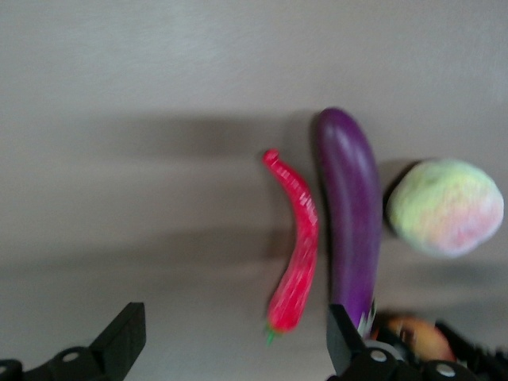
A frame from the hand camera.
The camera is 233 mm above the tabletop.
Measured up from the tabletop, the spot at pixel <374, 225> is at 32 mm.
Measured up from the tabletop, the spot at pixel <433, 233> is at 56 mm.
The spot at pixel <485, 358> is 84 mm above the tabletop.
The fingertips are 98 mm off the tabletop.
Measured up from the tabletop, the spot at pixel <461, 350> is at 66 mm.
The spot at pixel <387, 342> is 45 mm above the tabletop.
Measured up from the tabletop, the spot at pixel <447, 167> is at 38 mm.
